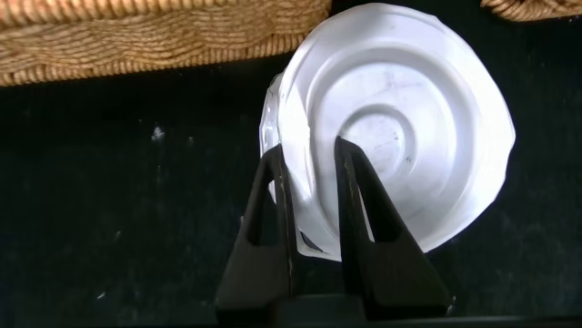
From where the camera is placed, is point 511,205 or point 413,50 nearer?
point 413,50

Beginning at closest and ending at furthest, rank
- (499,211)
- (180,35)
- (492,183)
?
(180,35)
(492,183)
(499,211)

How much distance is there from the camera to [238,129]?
139 millimetres

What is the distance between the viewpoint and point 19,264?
0.135 m

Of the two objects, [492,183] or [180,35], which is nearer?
[180,35]

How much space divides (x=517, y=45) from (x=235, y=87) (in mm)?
140

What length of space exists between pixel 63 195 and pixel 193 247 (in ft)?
0.209

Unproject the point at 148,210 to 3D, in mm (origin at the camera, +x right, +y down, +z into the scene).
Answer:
(-64, 23, 138)

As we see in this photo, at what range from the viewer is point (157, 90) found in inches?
5.31

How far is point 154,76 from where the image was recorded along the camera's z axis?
0.135m

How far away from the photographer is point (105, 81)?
133 millimetres

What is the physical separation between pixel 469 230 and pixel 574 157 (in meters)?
0.067

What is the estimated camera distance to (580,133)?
152 mm

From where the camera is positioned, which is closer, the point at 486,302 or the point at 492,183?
the point at 492,183

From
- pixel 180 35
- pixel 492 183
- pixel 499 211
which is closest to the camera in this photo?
pixel 180 35

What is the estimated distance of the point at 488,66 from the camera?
0.472 feet

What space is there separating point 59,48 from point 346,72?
0.347 ft

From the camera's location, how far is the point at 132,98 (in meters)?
0.134

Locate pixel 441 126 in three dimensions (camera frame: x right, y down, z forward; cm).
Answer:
(7.2, -1.7, 13.4)

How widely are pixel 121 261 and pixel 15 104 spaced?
85mm

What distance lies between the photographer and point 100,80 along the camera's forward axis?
0.133 meters

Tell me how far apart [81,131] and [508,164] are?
8.22 inches

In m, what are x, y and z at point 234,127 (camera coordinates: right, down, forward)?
(-0.024, -0.017, 0.139)
